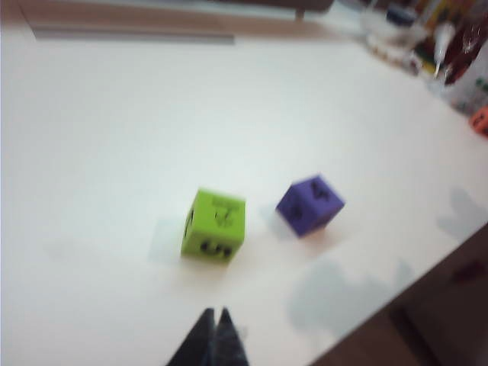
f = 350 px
Input: how far to the purple block at (309, 205) from the fingertips
a. 30 centimeters b. 66 centimeters
Output: a.
Input: Does the green block at (216, 219) lie on the left-hand or right-hand side of the gripper?
a. right b. left
Output: b.
Input: How far forward along the approach axis does the green block at (216, 219) sit relative to the gripper's fingertips?
a. 20 centimeters b. 35 centimeters
Output: a.
